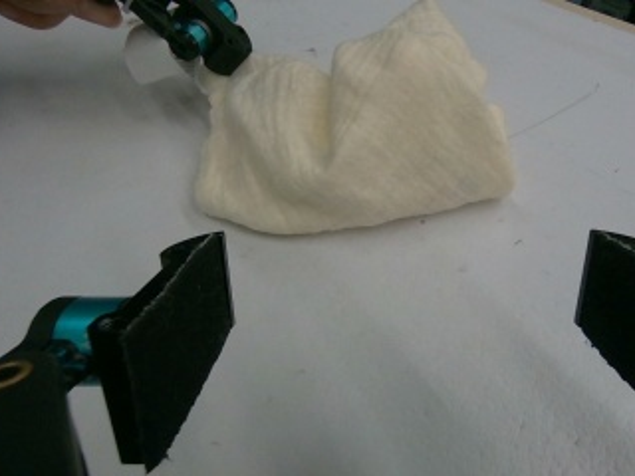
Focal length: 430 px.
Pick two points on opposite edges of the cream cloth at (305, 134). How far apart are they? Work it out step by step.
Real size ≈ 13.2 cm
Opposite edges: (203, 159), (483, 93)
Size in the image = √((483 - 203)² + (159 - 93)²) = 288 px
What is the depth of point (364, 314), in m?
0.168
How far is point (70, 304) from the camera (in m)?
0.077
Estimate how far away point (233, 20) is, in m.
0.241
